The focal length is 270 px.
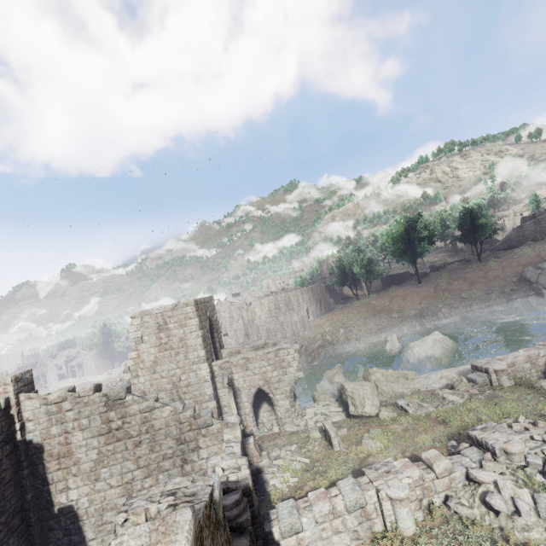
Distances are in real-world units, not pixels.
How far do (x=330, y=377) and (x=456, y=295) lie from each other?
88.4 ft

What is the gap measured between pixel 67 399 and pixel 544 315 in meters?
45.9

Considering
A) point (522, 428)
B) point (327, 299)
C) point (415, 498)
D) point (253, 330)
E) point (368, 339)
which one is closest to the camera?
point (415, 498)

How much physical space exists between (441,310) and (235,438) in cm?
3841

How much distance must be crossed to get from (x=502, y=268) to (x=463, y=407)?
39488 mm

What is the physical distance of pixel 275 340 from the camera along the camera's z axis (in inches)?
867

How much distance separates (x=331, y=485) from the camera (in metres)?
11.7

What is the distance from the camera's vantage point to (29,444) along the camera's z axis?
12039mm

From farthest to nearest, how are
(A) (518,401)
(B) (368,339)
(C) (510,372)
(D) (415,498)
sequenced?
(B) (368,339) > (C) (510,372) > (A) (518,401) > (D) (415,498)

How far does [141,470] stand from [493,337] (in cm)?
3581

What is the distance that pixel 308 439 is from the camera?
1561 cm

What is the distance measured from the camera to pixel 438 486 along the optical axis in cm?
964

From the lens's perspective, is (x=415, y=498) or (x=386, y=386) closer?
(x=415, y=498)

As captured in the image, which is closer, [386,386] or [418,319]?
[386,386]

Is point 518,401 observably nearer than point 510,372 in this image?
Yes

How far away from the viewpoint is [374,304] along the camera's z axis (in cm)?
4750

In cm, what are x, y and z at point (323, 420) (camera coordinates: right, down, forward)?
(328, 952, 1766)

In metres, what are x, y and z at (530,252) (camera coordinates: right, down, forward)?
(39.07, -3.17, 41.47)

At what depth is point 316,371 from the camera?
3525cm

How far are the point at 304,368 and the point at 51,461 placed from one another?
96.2 ft

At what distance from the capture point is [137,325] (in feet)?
58.5

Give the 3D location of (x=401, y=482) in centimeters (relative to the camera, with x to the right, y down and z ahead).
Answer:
(435, 709, 924)

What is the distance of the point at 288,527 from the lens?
866cm
